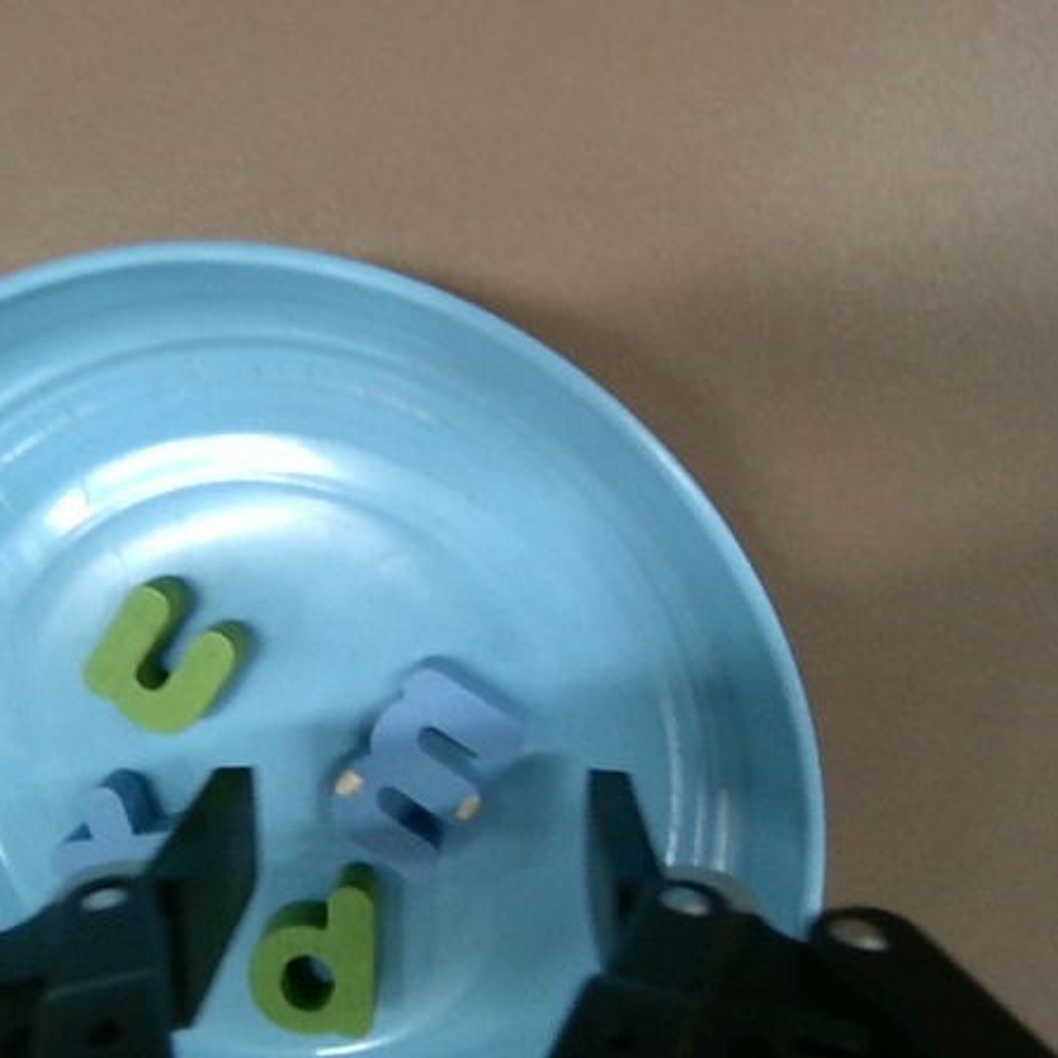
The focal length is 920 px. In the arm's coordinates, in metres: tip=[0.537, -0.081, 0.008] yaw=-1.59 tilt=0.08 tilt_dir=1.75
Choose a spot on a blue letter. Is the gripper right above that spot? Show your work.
Blue letter: at (109, 818)
Spot straight below the gripper: (419, 839)
Offset right in the picture ≈ -0.059 m
Offset up in the picture ≈ 0.003 m
Picture right, in the arm's axes = (cos(yaw), sin(yaw)) = (cos(-1.59), sin(-1.59)) = (-0.019, -1.000)
Picture up, in the arm's axes = (-sin(yaw), cos(yaw)) = (1.000, -0.019)
Move = offset right × picture right + offset up × picture up = -0.059 × (-0.019, -1.000) + 0.003 × (1.000, -0.019) = (0.004, 0.059) m
Target = tip + move = (0.537, -0.081) + (0.004, 0.059) = (0.541, -0.022) m
Distance to move = √(0.004² + 0.059²) = 0.059 m
Lined up (within 0.02 m)? 0.059 ≥ 0.02, so no
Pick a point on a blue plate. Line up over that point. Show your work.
Blue plate: at (258, 397)
Spot straight below the gripper: (419, 839)
Offset right in the picture ≈ -0.028 m
Offset up in the picture ≈ 0.080 m
Picture right, in the arm's axes = (cos(yaw), sin(yaw)) = (cos(-1.59), sin(-1.59)) = (-0.019, -1.000)
Picture up, in the arm's axes = (-sin(yaw), cos(yaw)) = (1.000, -0.019)
Move = offset right × picture right + offset up × picture up = -0.028 × (-0.019, -1.000) + 0.080 × (1.000, -0.019) = (0.081, 0.026) m
Target = tip + move = (0.537, -0.081) + (0.081, 0.026) = (0.618, -0.055) m
Distance to move = √(0.081² + 0.026²) = 0.085 m
Already lined up (within 0.02 m)? 0.085 ≥ 0.02, so no
